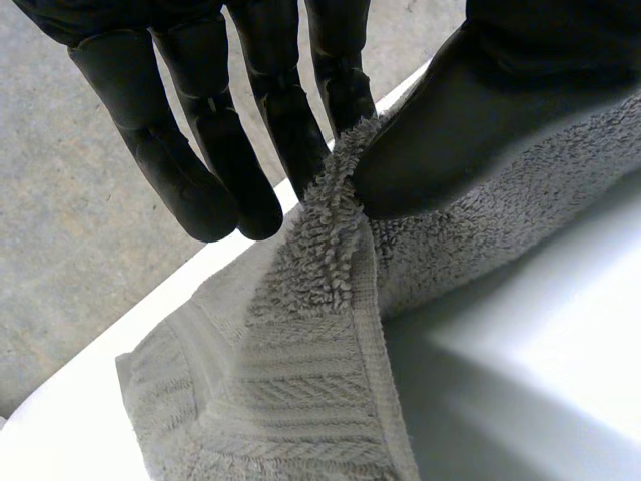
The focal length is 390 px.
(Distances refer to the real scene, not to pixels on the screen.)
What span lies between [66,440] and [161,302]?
8.12 inches

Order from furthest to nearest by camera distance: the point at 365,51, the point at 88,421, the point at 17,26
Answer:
the point at 365,51 → the point at 17,26 → the point at 88,421

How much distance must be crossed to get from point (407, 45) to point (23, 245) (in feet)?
2.472

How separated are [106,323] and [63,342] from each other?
0.063 meters

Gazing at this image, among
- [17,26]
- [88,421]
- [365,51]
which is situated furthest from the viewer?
[365,51]

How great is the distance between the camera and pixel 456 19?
0.828 meters

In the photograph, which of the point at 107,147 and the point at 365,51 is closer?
the point at 107,147

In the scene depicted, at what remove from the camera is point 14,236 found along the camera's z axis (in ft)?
1.805

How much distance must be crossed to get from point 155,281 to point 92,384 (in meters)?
0.186

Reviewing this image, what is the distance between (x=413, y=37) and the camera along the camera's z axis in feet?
2.582

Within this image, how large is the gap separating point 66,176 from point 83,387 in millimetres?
296

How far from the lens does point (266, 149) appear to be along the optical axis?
68.8 cm

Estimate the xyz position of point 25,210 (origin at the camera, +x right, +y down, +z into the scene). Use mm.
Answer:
(-419, -47, 551)

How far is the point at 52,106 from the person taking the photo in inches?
21.59

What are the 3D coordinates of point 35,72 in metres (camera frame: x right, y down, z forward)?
(-0.393, -0.235, 0.535)

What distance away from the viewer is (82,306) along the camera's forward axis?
597mm

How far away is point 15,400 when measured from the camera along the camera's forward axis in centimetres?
57.2

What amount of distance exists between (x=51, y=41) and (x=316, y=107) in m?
0.408

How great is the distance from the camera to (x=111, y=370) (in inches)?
19.48

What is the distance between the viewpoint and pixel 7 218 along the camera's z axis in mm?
544

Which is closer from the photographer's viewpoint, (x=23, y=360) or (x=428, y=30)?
(x=23, y=360)

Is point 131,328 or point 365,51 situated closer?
point 131,328

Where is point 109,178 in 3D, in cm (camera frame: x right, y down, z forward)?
(-32.0, -9.8, 59.0)
